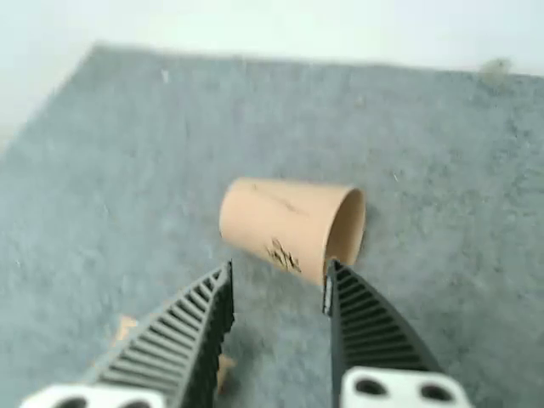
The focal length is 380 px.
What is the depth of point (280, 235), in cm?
24.2
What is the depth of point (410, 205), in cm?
29.1
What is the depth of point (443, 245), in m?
0.270
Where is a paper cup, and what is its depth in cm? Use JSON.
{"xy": [289, 223], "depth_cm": 23.7}
